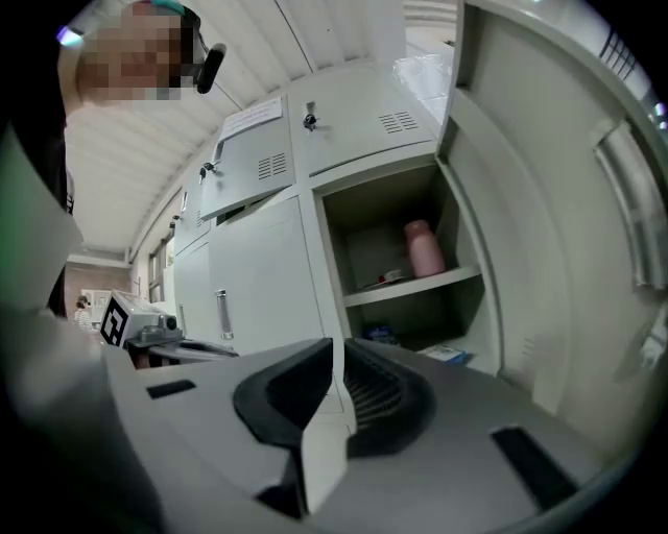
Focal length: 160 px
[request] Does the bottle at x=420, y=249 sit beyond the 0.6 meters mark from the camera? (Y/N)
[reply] N
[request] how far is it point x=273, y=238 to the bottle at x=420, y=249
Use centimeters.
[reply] My estimate is 32.2 centimeters.
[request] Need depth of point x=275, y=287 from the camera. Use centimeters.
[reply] It's 27.9 centimeters away.
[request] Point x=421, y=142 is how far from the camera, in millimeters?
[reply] 235 millimeters from the camera.
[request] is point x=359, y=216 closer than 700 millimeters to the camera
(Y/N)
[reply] Y
